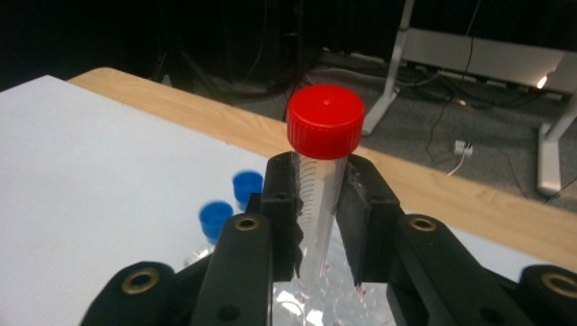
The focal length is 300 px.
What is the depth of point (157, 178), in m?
0.324
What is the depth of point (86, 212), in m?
0.290
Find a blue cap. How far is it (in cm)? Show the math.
Pixel: (215, 213)
Endpoints: (204, 233), (222, 201)
Apparent size = √((222 - 204)² + (233 - 201)²) = 37 px
Real size ≈ 1.7 cm
Depth = focal length · real size / apparent size = 300 · 1.7 / 37 = 13.8 cm
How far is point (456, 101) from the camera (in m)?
1.623
